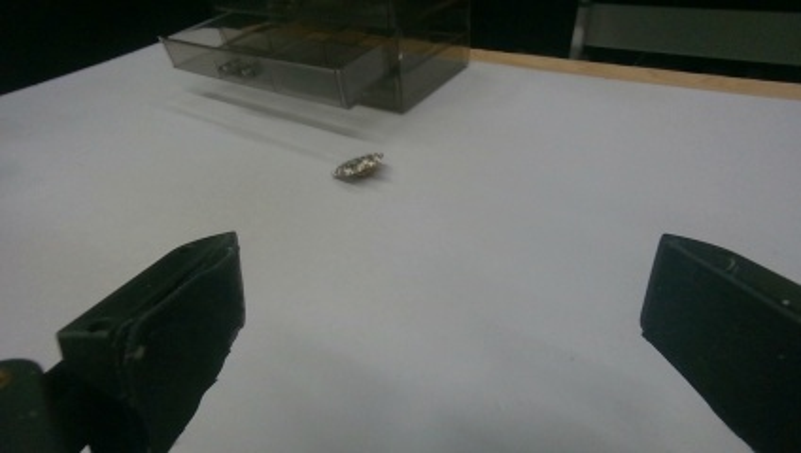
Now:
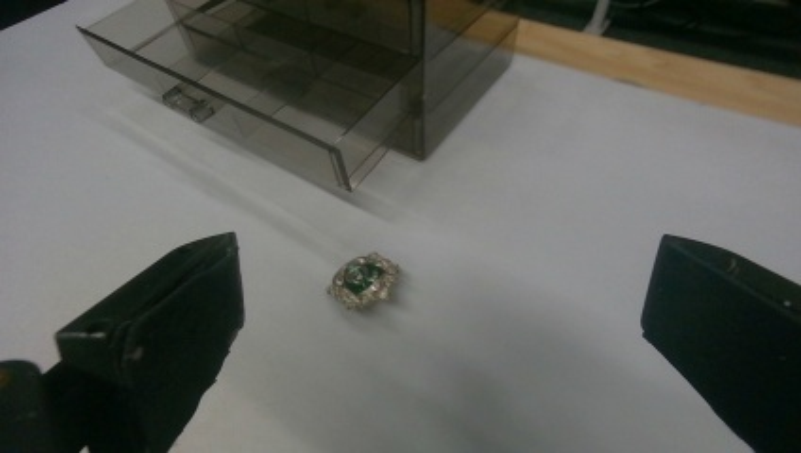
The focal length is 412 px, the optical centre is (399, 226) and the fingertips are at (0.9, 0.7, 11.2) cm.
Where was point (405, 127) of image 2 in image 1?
[388, 85]
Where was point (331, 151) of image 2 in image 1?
[335, 71]
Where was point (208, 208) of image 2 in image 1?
[244, 146]
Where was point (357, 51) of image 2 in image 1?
[353, 35]
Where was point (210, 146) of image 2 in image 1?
[247, 116]
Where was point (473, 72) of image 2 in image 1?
[438, 55]
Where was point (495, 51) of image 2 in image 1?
[454, 48]
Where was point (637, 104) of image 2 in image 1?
[561, 81]
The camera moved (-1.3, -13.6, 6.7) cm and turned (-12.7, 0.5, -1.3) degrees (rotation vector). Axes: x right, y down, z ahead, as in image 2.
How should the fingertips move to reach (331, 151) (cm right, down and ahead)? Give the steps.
Match in image 1: (335, 71)
Lens distortion: small
Without the rotation = (335, 71) rotated by (12.7, -0.5, 1.3) degrees = (328, -47)
Disparity in y = -47 − 151 = -198 px
Pixels from centre = -47 − 226 = -273 px
Depth = (focal length × move down − pixels from centre × move ahead) ÷ disparity = (412 × (-13.6) − (-273) × 6.7) ÷ (-198) = (-5603.2 − (-1829.1)) ÷ (-198) = -3774.1 ÷ (-198) = 19.1 cm
Right of the camera = (x − centre x) × depth ÷ focal length = (331 − 399) × 19.1 ÷ 412 = -3.2 cm
Down from the camera = (y − centre y) × depth ÷ focal length = (151 − 226) × 19.1 ÷ 412 = -3.5 cm
Offset = (right, down, depth) − fingertips = (-3.2, -3.5, 19.1) − (0.9, 0.7, 11.2) = (-4.1, -4.2, 7.9) cm
Between the fingers? no
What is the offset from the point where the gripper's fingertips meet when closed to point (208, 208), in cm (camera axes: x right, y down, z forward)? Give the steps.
Match in image 1: (244, 146)
Lens distortion: small
Without the rotation = (244, 146) rotated by (12.7, -0.5, 1.3) degrees = (231, 41)
Disparity in y = 41 − 208 = -167 px
Pixels from centre = 41 − 226 = -185 px
Depth = (focal length × move down − pixels from centre × move ahead) ÷ disparity = (412 × (-13.6) − (-185) × 6.7) ÷ (-167) = (-5603.2 − (-1239.5)) ÷ (-167) = -4363.7 ÷ (-167) = 26.1 cm
Right of the camera = (x − centre x) × depth ÷ focal length = (208 − 399) × 26.1 ÷ 412 = -12.1 cm
Down from the camera = (y − centre y) × depth ÷ focal length = (208 − 226) × 26.1 ÷ 412 = -1.1 cm
Offset = (right, down, depth) − fingertips = (-12.1, -1.1, 26.1) − (0.9, 0.7, 11.2) = (-13.0, -1.8, 14.9) cm
Between the fingers? no
